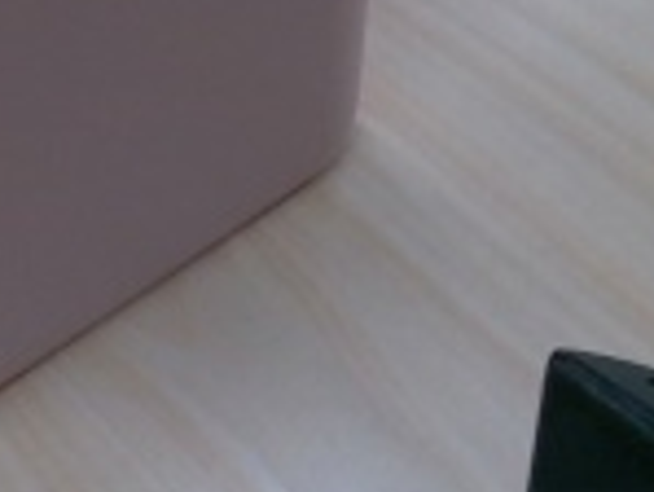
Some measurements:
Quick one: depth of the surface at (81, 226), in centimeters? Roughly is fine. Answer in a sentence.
The estimated depth of the surface at (81, 226) from the camera is 20 centimeters.
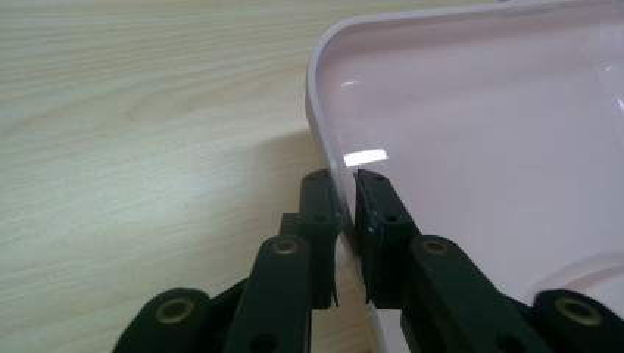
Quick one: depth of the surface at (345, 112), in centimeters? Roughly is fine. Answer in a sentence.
The estimated depth of the surface at (345, 112) from the camera is 17 centimeters.
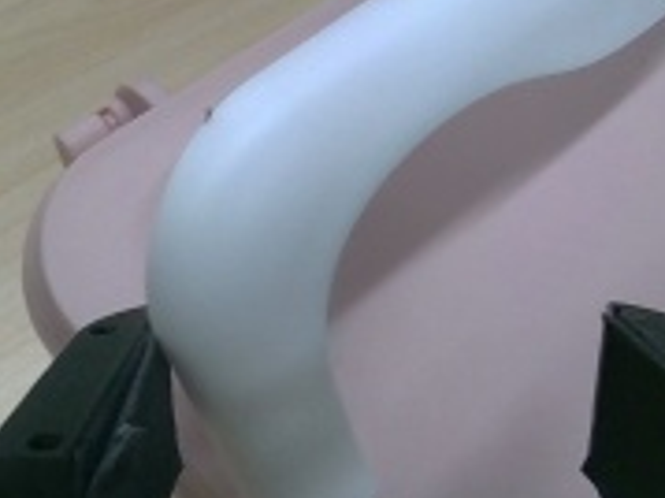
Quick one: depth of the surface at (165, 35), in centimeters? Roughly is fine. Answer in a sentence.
The estimated depth of the surface at (165, 35) from the camera is 32 centimeters.
